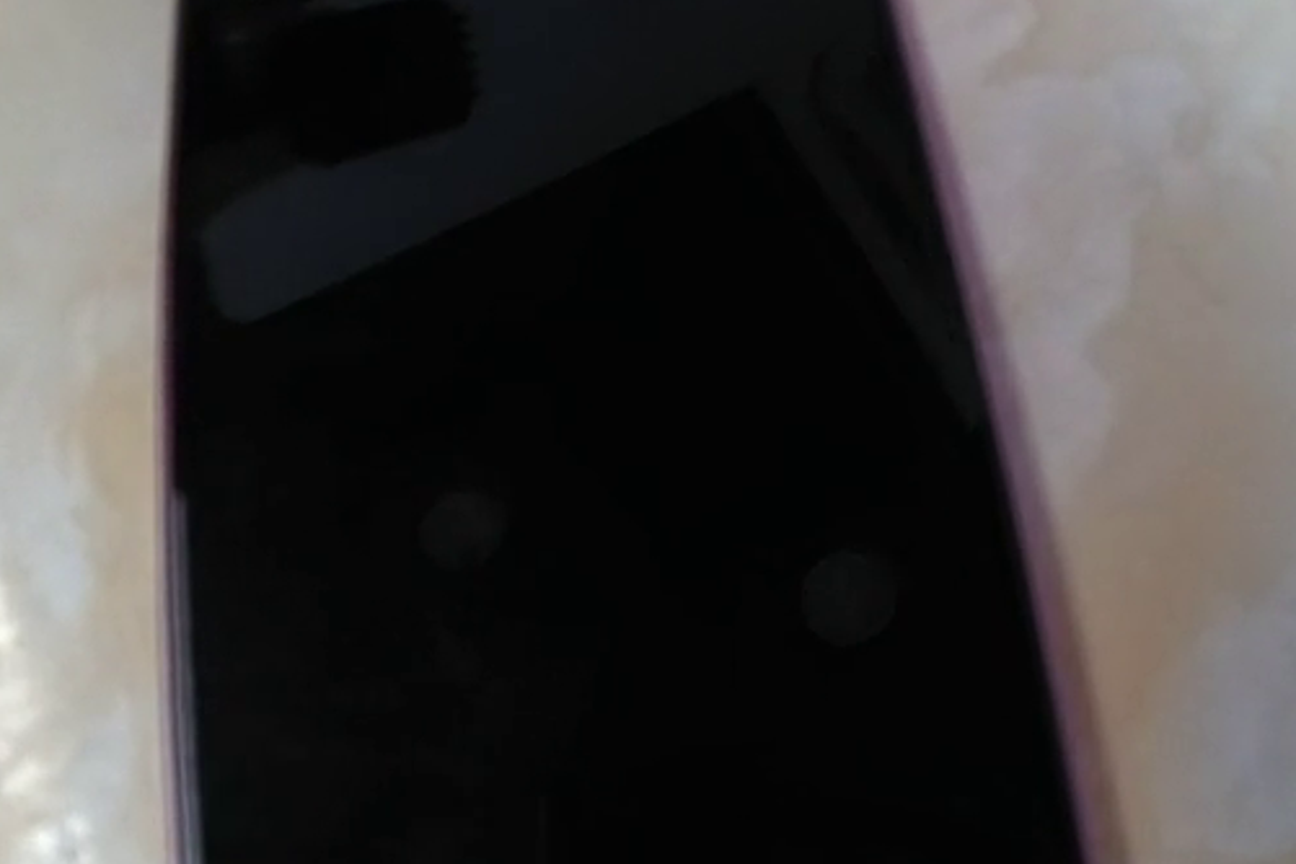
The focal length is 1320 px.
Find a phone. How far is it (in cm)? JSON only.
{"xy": [604, 614], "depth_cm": 11.0}
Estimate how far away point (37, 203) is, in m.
0.126
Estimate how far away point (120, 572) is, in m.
0.113
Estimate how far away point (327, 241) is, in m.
0.120
